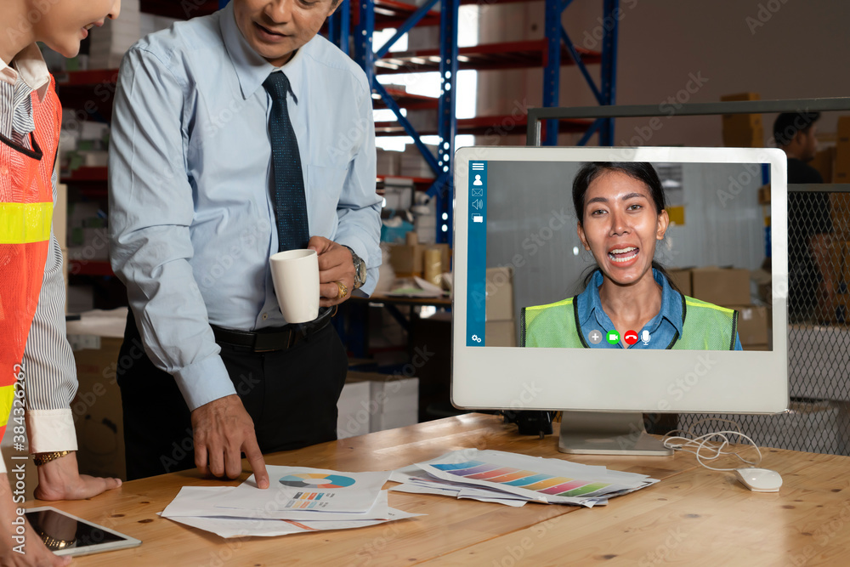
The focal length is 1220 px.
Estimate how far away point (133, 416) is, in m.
2.173
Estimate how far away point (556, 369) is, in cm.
199.2
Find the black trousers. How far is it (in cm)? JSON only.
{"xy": [260, 388], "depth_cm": 214.0}
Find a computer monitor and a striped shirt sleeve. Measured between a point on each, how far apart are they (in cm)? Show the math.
Computer monitor: pixel (556, 262), depth: about 198.6 cm
Striped shirt sleeve: pixel (49, 365), depth: about 169.5 cm
Offset across the image: about 75.0 cm
Depth offset = 198.6 - 169.5 = 29.1 cm
Distance = sqrt(offset across the image^2 + depth offset^2) = sqrt(75.0^2 + 29.1^2) = 80.4 cm
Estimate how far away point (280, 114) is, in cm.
213.3
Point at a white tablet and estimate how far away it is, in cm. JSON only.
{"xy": [75, 533], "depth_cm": 158.9}
